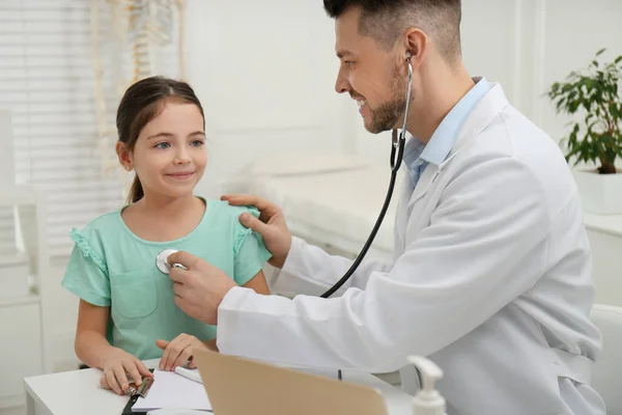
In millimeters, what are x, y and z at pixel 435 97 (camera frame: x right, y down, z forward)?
(203, -179, 1415)

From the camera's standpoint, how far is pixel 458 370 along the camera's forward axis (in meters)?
1.30

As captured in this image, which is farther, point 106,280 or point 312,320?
point 106,280

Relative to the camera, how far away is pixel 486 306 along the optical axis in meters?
1.24

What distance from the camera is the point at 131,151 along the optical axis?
167 centimetres

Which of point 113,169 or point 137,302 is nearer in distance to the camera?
point 137,302

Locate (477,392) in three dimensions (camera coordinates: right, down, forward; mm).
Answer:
(246, 273, 1287)

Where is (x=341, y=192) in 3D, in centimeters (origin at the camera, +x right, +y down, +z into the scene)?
(11, -5, 303)

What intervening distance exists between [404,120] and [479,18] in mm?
2325

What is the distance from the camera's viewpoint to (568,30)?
3.65 meters

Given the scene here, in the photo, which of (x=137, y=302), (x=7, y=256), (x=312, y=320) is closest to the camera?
(x=312, y=320)

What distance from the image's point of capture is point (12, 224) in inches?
112

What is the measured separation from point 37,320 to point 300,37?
141 centimetres

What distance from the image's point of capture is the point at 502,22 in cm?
360

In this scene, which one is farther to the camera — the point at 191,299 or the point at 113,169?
the point at 113,169

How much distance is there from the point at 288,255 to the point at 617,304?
4.05 feet

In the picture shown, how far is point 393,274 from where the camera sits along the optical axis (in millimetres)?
1249

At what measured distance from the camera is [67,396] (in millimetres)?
1290

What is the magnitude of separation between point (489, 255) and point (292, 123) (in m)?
2.19

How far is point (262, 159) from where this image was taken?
3283 mm

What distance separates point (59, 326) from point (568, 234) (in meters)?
2.34

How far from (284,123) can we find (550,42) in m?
1.21

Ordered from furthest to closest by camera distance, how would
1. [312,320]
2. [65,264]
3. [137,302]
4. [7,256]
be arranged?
1. [65,264]
2. [7,256]
3. [137,302]
4. [312,320]
